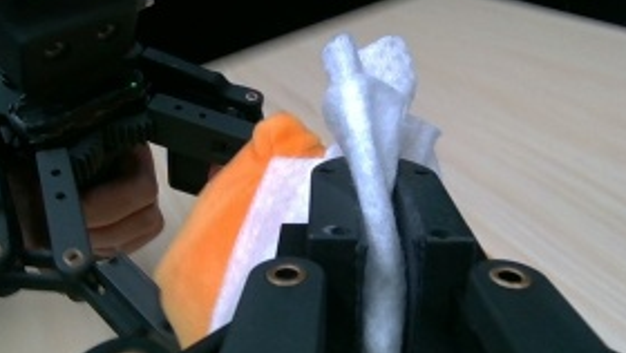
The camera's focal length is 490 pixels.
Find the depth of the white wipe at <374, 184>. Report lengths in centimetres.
9.2 centimetres
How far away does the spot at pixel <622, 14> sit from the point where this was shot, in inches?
55.0 inches
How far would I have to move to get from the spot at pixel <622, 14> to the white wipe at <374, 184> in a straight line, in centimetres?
166.0 centimetres
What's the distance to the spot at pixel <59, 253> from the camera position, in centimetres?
14.5 centimetres
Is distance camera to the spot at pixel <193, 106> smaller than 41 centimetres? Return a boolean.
True
